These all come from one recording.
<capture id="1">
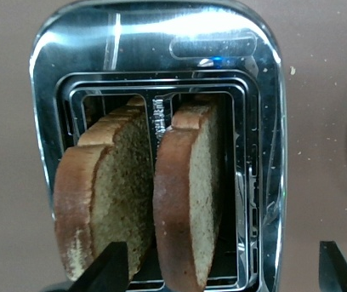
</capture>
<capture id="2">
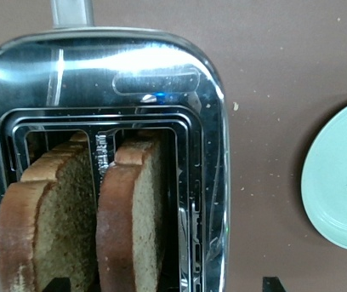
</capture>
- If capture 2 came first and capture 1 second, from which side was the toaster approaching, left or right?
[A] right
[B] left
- B
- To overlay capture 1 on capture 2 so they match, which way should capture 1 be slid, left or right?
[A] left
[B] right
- A
